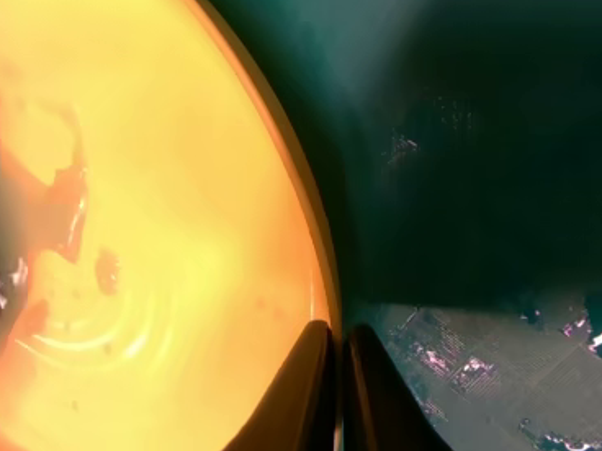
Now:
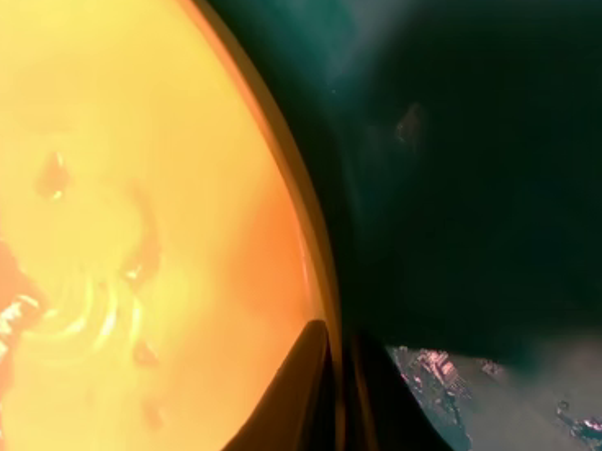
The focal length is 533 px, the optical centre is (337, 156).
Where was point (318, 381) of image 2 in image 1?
on the gripper
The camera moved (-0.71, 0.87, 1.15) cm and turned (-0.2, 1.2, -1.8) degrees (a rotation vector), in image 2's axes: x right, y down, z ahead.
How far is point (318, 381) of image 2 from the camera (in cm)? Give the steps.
Match in image 1: it moves with the camera, so can't triangulate
Estimated depth ≈ 7.1 cm
